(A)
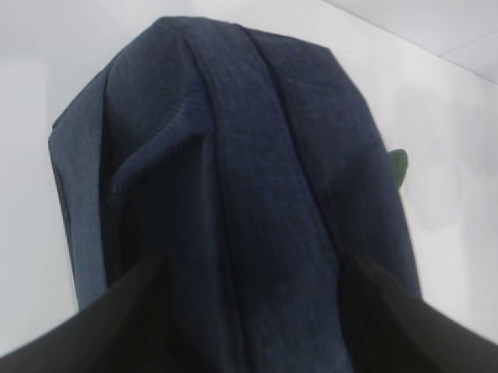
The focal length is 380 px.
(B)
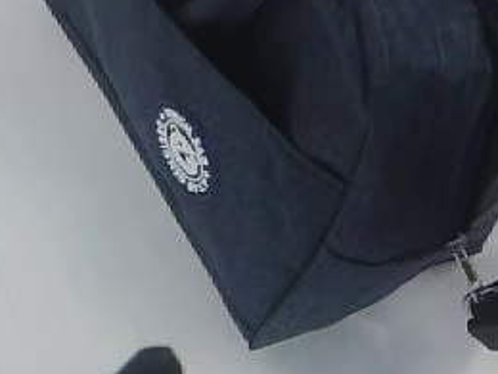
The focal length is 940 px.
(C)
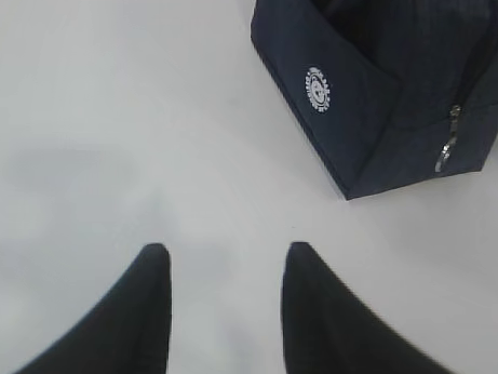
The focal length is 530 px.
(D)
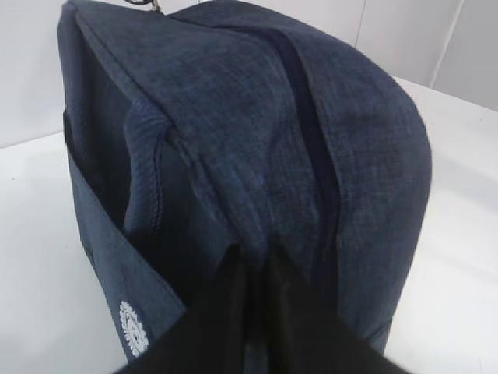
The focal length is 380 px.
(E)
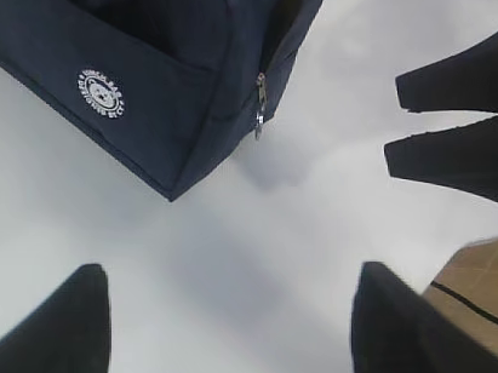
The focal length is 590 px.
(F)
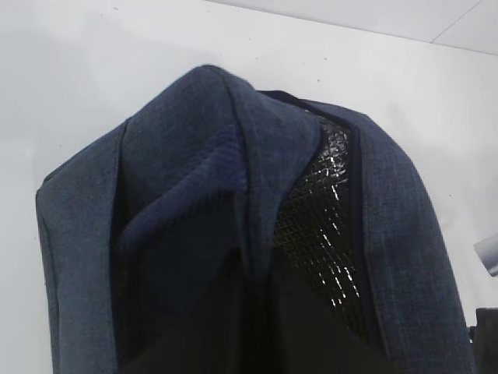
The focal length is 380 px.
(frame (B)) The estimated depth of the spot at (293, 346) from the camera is 395 mm.
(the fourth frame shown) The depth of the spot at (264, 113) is 125 mm.
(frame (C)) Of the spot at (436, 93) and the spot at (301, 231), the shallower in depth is the spot at (436, 93).
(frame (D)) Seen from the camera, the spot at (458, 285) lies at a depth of 301 mm.
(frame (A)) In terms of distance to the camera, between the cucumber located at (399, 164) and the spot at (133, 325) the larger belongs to the cucumber located at (399, 164).
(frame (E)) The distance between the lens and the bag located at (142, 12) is 297 mm.
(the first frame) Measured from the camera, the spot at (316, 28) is 462 mm away.
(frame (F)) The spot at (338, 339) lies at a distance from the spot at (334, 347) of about 3 mm.
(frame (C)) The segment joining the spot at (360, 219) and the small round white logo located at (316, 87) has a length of 104 mm.
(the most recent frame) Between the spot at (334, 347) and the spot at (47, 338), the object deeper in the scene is the spot at (47, 338).
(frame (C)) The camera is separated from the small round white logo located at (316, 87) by 400 mm.
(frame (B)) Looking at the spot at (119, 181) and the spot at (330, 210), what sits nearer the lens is the spot at (330, 210).
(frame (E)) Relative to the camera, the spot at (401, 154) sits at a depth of 288 mm.
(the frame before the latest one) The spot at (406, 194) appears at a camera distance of 454 mm.
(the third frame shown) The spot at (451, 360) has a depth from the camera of 351 mm.
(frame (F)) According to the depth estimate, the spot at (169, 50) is 392 mm from the camera.
